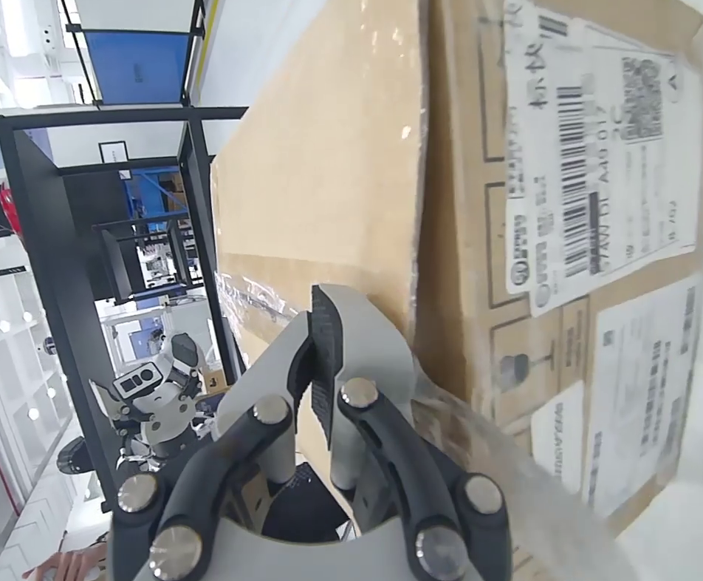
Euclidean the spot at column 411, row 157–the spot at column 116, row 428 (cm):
44
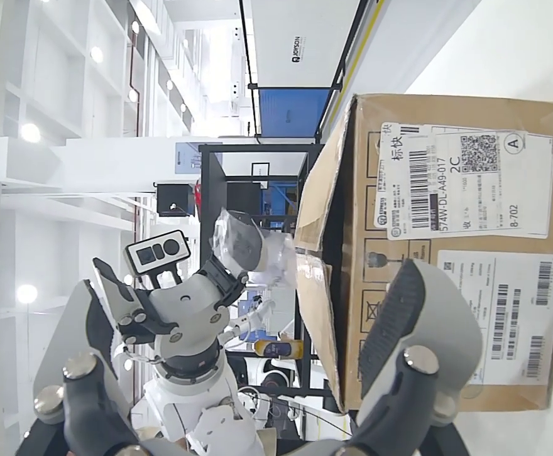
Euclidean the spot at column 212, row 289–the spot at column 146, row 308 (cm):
6
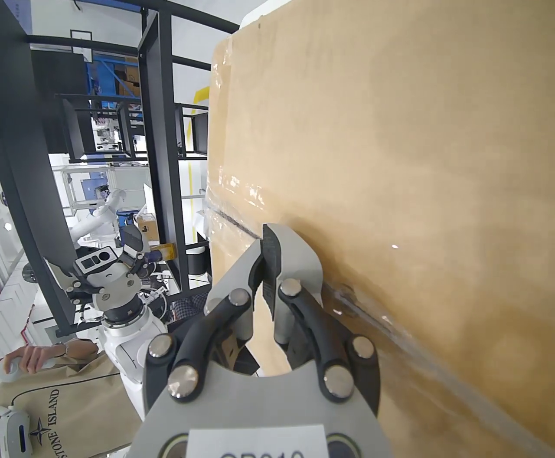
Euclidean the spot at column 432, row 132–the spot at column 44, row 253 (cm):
70
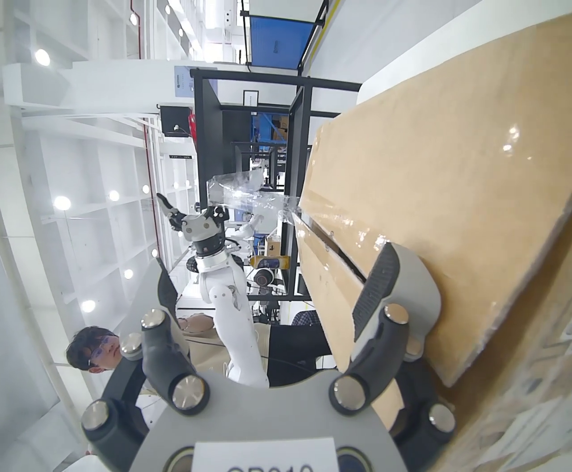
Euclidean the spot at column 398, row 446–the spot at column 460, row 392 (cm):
4
